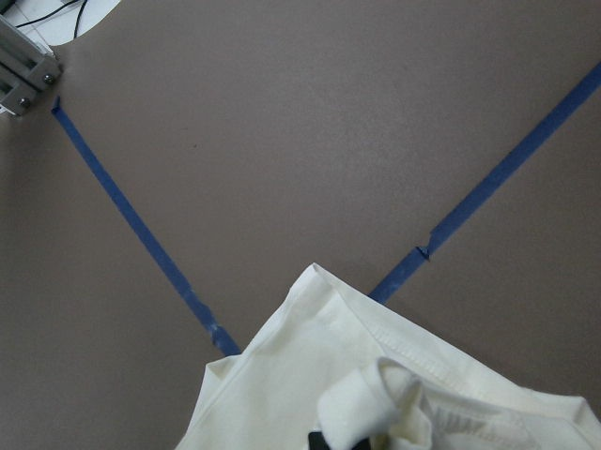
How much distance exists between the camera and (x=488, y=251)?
0.245 metres

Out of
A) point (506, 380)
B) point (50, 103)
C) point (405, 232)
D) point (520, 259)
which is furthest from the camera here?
point (50, 103)

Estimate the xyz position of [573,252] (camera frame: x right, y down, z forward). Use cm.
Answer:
(14.4, 1.5, 23.0)

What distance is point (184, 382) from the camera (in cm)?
27.8

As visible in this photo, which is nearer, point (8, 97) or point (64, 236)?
point (64, 236)

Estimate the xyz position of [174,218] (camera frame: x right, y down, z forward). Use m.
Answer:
(-0.096, -0.004, 0.327)

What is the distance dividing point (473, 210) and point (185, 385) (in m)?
0.209

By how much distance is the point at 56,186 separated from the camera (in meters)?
0.381

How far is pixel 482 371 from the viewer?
0.221 metres

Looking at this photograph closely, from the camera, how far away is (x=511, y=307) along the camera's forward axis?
231mm

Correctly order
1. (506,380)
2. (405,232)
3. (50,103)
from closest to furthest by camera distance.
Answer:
(506,380) < (405,232) < (50,103)

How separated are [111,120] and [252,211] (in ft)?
0.583

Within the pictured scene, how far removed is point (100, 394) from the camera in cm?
29.6

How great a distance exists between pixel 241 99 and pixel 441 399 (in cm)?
25.5

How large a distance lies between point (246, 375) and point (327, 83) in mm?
211

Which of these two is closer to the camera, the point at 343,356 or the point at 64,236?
the point at 343,356

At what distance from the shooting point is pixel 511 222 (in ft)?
0.807

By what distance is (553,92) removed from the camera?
264 mm

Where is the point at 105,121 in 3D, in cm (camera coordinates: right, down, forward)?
(-17.5, -9.2, 38.9)

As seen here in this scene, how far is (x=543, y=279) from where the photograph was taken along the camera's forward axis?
0.231 m

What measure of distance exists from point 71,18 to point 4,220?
415 millimetres

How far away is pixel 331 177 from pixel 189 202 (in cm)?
11.1

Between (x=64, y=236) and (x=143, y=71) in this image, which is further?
(x=143, y=71)
